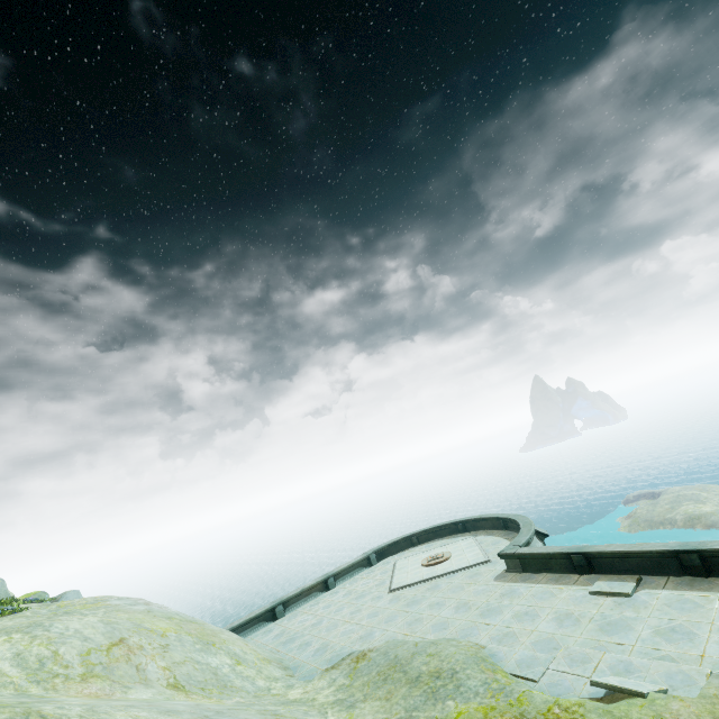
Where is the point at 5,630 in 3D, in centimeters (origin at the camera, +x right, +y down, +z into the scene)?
(-1085, 831, 1101)

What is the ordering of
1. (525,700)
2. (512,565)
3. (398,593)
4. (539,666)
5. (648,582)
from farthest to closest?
(398,593) → (512,565) → (648,582) → (539,666) → (525,700)

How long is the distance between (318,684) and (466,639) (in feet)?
17.6

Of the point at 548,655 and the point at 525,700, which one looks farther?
the point at 548,655

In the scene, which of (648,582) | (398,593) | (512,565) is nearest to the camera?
(648,582)

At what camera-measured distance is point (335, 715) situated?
31.9 ft

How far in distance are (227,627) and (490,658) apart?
15.4 meters

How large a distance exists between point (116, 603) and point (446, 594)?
1471 cm

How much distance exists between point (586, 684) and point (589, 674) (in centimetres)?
38

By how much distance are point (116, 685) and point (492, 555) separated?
17.4 metres

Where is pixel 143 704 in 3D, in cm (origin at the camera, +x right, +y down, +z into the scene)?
(-494, 790, 822)

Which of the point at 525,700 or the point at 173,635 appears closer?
the point at 525,700

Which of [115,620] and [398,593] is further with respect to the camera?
[398,593]

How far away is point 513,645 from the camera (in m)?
11.4

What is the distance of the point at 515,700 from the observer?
27.7 feet

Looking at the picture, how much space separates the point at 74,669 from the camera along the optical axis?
10.1 metres

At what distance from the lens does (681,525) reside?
40750 millimetres

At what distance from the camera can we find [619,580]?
12891mm

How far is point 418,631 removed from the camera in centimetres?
1424

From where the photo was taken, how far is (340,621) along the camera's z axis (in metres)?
17.8

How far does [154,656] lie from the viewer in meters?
11.8

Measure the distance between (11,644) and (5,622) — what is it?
3.73 meters

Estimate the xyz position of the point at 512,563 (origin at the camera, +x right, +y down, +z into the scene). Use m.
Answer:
(7.21, 9.59, 16.91)
